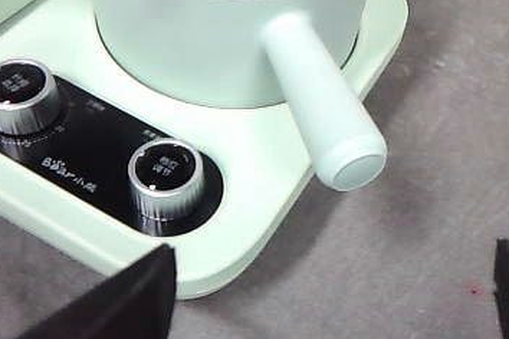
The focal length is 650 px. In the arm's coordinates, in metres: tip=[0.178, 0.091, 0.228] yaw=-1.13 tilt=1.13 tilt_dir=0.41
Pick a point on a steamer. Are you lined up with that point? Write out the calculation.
Steamer: pixel (222, 40)
Where the gripper would land if lowered straight down: below the picture
Gap right in the picture ~ -0.047 m
Gap up in the picture ~ 0.167 m
Picture right, in the arm's axes = (cos(yaw), sin(yaw)) = (cos(-1.13), sin(-1.13)) = (0.427, -0.904)
Picture up, in the arm's axes = (-sin(yaw), cos(yaw)) = (0.904, 0.427)
Move = gap right * picture right + gap up * picture up = -0.047 * (0.427, -0.904) + 0.167 * (0.904, 0.427) = (0.131, 0.114) m
New position = tip + move = (0.178, 0.091) + (0.131, 0.114) = (0.309, 0.205) m
Distance to move = sqrt(0.131**2 + 0.114**2) = 0.174 m
Lined up (within 0.02 m)? 0.174 >= 0.02, so no
